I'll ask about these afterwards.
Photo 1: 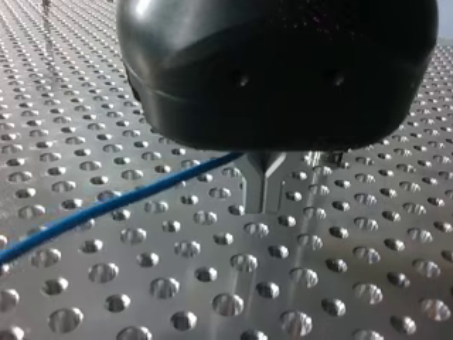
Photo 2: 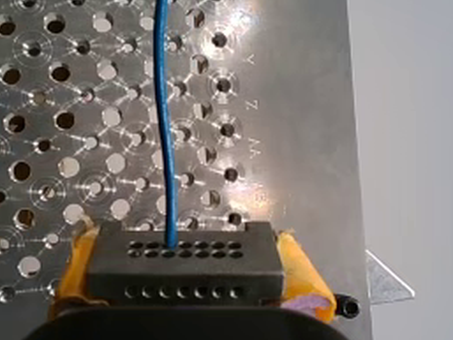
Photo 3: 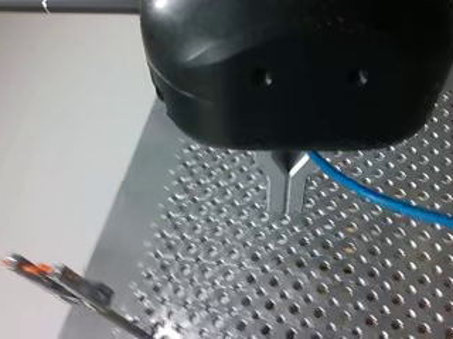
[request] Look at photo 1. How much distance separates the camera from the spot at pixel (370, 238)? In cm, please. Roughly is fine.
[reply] 16 centimeters
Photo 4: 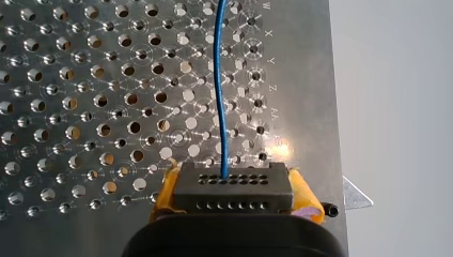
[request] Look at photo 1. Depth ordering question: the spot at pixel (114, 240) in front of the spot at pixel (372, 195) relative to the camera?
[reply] yes
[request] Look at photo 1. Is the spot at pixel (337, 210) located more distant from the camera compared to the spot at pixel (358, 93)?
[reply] yes
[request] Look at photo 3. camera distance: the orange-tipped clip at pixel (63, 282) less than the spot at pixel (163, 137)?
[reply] yes
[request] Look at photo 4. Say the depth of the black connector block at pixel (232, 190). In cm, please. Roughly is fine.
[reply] 11 centimeters
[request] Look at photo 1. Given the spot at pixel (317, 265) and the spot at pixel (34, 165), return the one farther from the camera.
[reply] the spot at pixel (34, 165)
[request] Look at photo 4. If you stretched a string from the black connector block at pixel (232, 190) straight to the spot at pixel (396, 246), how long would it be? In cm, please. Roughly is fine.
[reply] 24 centimeters
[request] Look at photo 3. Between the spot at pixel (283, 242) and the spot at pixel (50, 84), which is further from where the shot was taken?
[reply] the spot at pixel (50, 84)
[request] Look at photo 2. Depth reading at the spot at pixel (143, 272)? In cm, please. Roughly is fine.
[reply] 10 centimeters
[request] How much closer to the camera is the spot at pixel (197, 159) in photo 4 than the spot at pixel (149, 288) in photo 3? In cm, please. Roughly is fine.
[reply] 15 centimeters
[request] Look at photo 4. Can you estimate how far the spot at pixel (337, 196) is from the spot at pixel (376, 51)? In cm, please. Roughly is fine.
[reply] 12 centimeters
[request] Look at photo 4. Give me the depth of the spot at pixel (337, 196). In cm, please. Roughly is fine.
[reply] 25 centimeters
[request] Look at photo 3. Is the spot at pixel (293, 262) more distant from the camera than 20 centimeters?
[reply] yes
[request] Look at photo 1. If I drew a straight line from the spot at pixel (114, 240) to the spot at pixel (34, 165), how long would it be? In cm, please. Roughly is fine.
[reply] 7 centimeters
